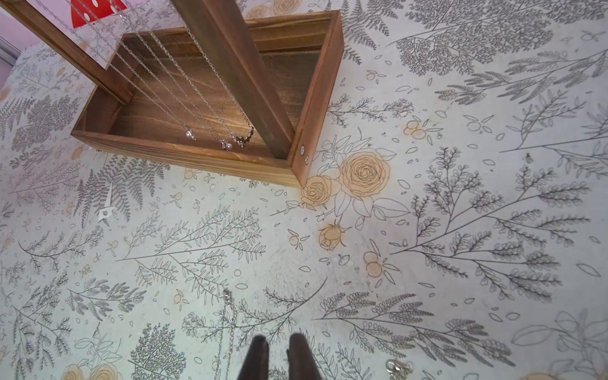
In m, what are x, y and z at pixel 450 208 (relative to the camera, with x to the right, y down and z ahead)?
(0.094, 0.012, 0.181)

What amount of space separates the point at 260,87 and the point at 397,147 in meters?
0.115

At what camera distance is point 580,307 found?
0.475ft

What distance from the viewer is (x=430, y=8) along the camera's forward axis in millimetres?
254

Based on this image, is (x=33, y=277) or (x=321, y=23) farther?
(x=33, y=277)

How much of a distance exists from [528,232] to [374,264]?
8.6cm

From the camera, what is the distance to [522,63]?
0.207 metres

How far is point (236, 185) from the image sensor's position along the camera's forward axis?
0.795ft

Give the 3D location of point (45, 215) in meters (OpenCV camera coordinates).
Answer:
(-0.348, 0.032, 0.312)

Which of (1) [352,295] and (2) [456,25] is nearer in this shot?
(1) [352,295]

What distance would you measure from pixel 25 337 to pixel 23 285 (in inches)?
2.47

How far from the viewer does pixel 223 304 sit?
0.200m

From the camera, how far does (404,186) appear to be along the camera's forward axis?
19.6 centimetres

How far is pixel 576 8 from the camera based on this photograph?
0.213 meters

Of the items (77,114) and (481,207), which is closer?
(481,207)

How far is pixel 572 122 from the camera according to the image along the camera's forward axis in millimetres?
182

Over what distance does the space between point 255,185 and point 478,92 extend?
18.4 cm
